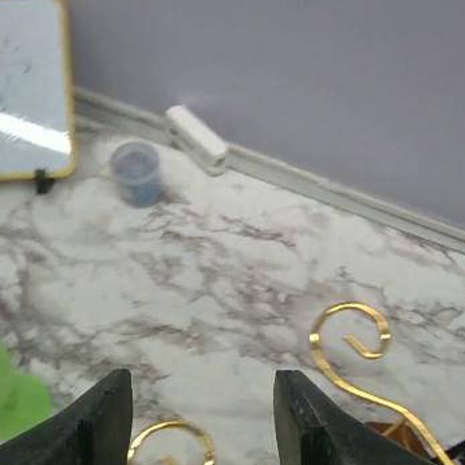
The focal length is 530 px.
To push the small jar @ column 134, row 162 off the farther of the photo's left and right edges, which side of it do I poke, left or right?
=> left
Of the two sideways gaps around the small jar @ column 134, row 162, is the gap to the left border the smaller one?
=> yes
